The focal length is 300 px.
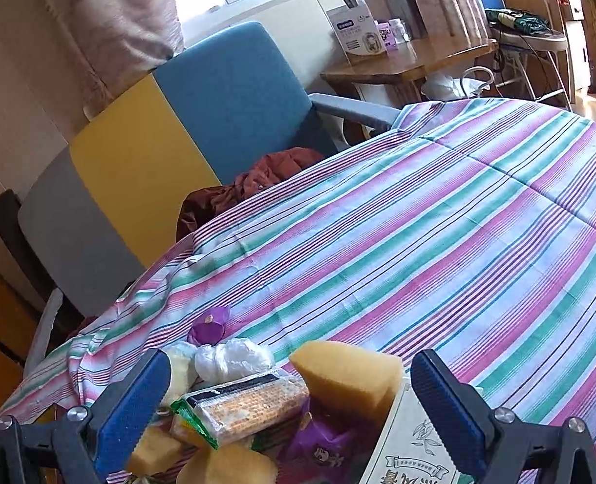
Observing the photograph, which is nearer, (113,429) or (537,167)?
(113,429)

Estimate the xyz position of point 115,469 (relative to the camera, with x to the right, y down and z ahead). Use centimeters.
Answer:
(-5.0, 6.1, 5.2)

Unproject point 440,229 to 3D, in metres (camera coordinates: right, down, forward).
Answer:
(0.154, -0.015, 0.299)

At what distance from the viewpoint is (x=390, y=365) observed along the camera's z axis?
169 mm

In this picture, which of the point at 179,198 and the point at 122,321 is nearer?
the point at 122,321

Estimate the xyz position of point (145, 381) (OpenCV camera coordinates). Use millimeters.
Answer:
(-51, 46, 84)

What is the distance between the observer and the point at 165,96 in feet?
2.560

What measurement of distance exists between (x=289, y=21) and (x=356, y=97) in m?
0.436

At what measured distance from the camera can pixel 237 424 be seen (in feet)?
0.528

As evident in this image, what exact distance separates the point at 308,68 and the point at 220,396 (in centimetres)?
125.0

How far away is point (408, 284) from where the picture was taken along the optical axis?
0.882ft

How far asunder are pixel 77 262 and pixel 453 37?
1.729 metres

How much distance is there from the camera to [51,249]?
82.7cm

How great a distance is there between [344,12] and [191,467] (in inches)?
47.80

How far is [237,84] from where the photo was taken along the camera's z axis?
0.816 meters

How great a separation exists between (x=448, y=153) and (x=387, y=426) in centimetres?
38.4

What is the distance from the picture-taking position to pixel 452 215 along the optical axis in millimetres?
306

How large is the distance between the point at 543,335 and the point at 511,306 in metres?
0.040

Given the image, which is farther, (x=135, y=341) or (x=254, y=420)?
(x=135, y=341)

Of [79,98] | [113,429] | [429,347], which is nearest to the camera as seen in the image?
[113,429]

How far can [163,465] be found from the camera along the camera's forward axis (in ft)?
0.634

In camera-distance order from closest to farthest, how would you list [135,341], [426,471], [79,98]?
1. [426,471]
2. [135,341]
3. [79,98]

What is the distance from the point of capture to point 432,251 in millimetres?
283
